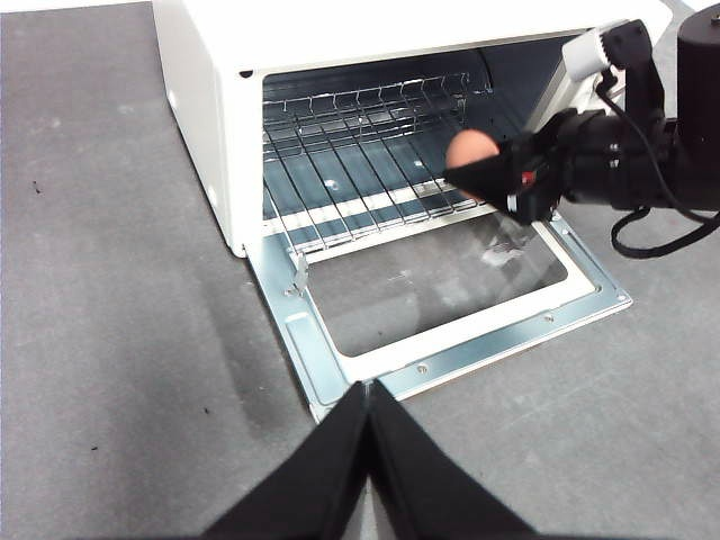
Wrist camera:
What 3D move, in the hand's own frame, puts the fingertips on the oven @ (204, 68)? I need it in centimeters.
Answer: Left: 9.7 cm / up: 7.7 cm / forward: 21.8 cm.
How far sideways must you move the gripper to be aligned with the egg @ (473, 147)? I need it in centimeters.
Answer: Right: 8.5 cm.
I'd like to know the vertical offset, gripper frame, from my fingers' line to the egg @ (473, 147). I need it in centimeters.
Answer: Up: 1.8 cm.
